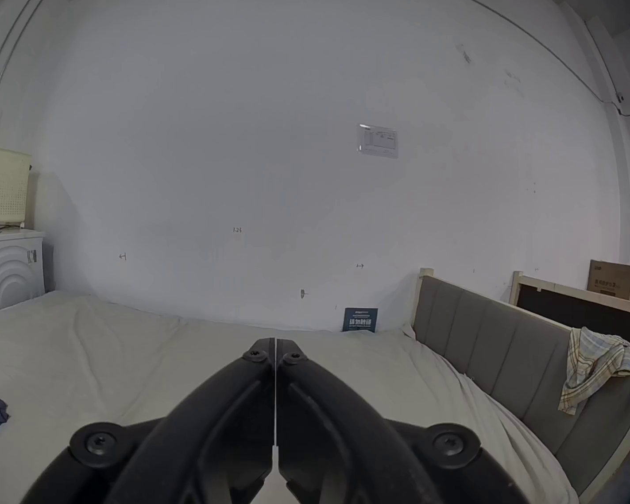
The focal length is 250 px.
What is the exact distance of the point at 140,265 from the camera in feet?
3.588

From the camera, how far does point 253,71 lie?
3.528 ft

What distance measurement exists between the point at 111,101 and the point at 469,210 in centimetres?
222.8

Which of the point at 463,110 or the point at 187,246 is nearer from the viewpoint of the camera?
the point at 187,246

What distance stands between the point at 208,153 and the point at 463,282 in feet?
5.185

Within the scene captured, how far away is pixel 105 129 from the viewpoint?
3.223ft

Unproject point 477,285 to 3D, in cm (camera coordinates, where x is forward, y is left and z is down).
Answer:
(136.7, -101.3, 22.0)

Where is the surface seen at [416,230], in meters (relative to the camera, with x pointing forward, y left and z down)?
(1.272, -0.539, -0.108)

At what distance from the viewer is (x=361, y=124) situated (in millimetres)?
1183

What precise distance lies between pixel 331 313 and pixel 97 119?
1.773 meters

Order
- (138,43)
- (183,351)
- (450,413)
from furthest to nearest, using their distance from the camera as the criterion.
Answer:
(138,43) → (183,351) → (450,413)

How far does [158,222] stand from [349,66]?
52.62 inches

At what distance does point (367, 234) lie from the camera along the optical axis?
1237 mm

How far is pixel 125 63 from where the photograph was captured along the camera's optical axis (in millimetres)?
939

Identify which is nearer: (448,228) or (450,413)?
(450,413)

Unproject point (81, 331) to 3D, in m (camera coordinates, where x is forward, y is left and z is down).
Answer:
(0.653, 0.885, 0.339)

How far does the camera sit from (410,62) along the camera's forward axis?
46.61 inches

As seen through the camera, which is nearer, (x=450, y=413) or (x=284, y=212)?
(x=450, y=413)

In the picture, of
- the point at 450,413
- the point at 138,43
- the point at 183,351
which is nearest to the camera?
the point at 450,413

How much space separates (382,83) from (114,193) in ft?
5.301

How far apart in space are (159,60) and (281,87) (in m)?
0.786

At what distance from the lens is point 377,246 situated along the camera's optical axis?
1.250 meters

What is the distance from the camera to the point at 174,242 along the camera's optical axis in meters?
1.111
